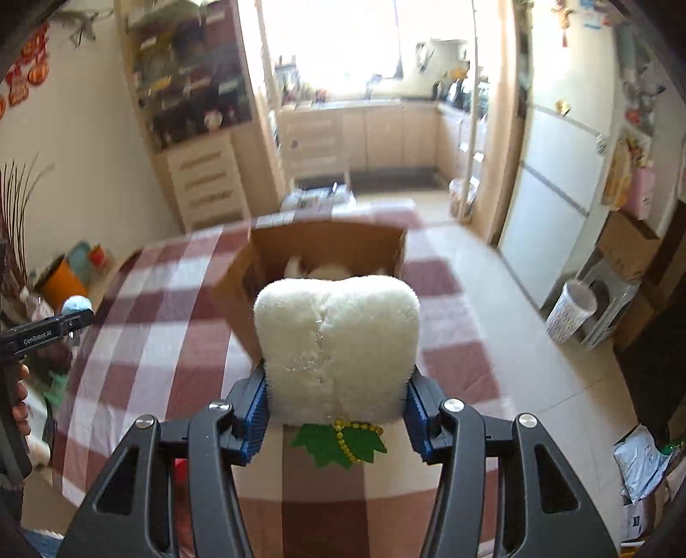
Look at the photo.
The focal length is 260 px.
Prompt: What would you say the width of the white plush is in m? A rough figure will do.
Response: 0.06 metres

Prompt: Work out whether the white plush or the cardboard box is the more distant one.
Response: the cardboard box

